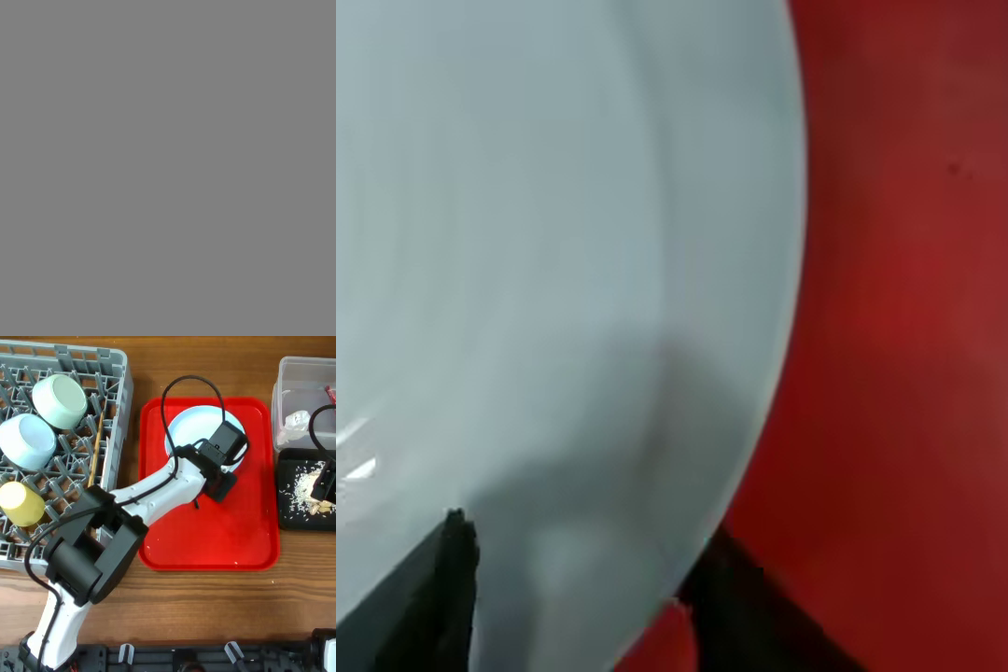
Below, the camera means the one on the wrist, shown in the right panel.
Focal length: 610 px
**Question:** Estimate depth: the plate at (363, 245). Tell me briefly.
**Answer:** The plate at (363, 245) sits about 10.5 cm away.

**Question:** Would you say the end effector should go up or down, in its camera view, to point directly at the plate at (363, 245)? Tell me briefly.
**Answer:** Needs to go up.

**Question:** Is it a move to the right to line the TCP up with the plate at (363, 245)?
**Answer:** no

